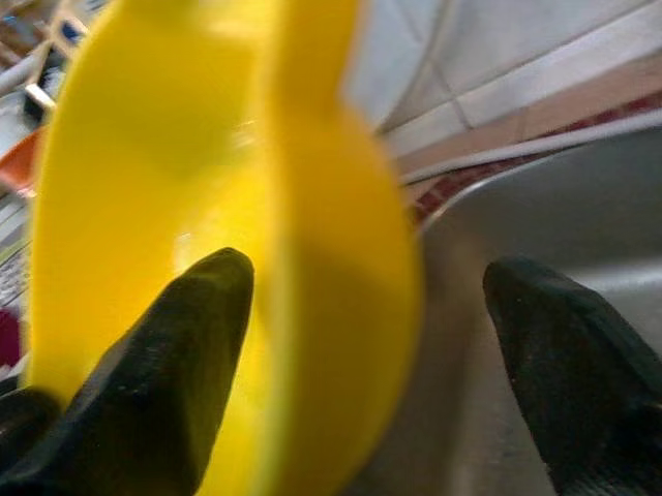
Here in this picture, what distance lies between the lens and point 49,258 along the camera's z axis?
0.429 ft

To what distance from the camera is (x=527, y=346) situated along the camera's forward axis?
3.18 inches

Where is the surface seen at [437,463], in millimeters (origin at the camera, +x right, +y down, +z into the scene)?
(82, 171, 316)

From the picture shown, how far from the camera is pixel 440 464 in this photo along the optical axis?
1.042 feet

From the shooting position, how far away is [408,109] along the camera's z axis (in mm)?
434

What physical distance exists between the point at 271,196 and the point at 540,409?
0.062 meters

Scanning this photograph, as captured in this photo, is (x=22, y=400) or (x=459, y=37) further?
(x=459, y=37)

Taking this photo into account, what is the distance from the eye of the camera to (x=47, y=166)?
0.406 feet

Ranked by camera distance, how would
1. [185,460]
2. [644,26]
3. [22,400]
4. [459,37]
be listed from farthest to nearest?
[459,37], [644,26], [22,400], [185,460]

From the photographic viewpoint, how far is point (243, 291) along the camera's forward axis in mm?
90

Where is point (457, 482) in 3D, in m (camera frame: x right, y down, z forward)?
(0.099, 0.187, 0.318)

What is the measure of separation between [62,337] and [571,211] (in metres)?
0.356

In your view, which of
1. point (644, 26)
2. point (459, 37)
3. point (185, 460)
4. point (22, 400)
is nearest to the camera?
point (185, 460)

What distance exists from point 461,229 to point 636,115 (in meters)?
0.149

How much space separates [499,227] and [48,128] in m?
0.342

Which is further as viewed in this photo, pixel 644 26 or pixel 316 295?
pixel 644 26

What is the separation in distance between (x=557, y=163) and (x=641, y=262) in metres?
0.119

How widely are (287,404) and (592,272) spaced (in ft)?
1.259

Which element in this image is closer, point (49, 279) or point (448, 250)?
point (49, 279)

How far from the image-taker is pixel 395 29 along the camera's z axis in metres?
0.385

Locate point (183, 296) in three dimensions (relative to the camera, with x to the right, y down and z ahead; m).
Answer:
(-0.026, 0.010, 0.072)

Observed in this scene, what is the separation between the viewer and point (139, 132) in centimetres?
12.7

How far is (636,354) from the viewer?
6.1 cm
